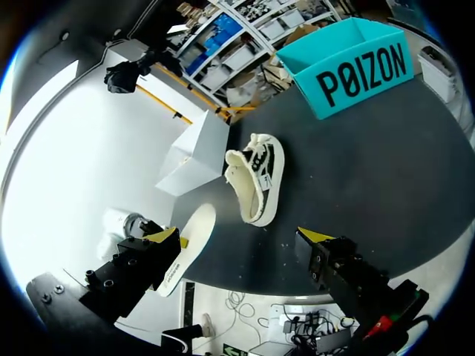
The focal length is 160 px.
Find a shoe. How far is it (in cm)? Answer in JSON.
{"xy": [256, 174], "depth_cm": 33.9}
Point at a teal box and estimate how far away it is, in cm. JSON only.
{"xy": [349, 67], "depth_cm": 22.4}
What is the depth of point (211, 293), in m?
1.226
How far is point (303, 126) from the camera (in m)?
0.414
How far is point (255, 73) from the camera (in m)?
2.049
